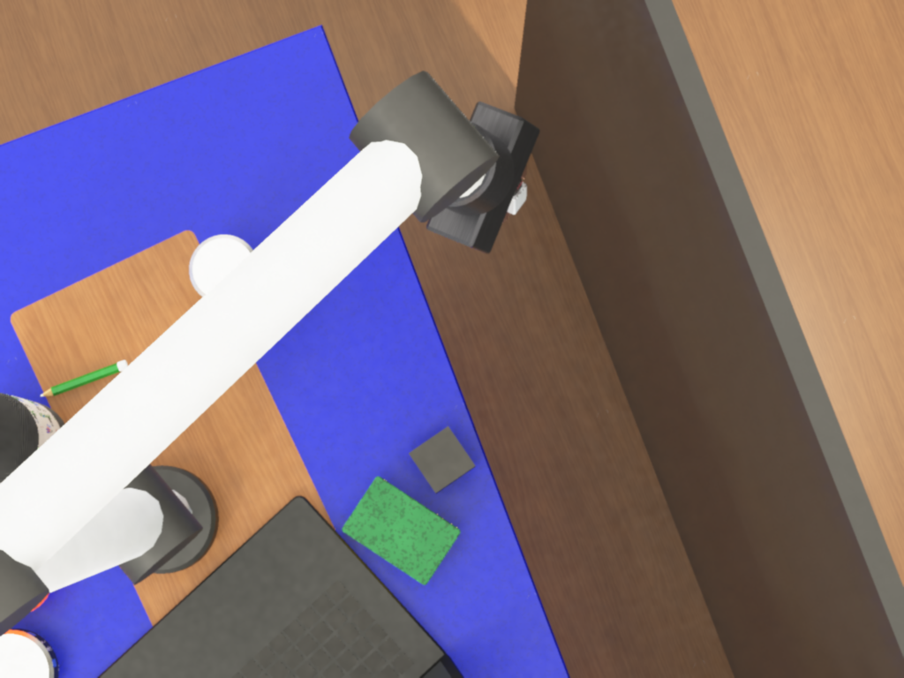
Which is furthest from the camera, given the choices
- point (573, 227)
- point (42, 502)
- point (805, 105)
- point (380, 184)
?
point (805, 105)

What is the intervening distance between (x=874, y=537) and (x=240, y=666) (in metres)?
0.718

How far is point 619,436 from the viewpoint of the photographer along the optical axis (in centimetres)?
301.7

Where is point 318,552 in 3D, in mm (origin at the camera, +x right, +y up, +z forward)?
(-132, -210, 2086)

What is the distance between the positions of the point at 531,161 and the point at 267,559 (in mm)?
1117

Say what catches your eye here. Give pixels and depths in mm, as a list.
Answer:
- sponge (401, 530): 2063 mm

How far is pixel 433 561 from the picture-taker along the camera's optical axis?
2060mm

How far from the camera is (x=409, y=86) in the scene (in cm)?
162.2

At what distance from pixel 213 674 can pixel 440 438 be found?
0.323 metres

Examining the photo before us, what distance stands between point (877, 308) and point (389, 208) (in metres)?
1.573

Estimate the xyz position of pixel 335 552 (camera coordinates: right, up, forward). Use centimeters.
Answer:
(-11.5, -21.0, 208.6)

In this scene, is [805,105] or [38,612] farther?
[805,105]

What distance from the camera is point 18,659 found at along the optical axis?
2057 millimetres

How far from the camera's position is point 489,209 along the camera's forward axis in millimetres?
1759

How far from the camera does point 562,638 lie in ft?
9.820

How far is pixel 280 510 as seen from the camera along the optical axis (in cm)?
209.1

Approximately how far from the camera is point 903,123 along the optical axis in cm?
305.3

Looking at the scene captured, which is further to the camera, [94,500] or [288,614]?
[288,614]
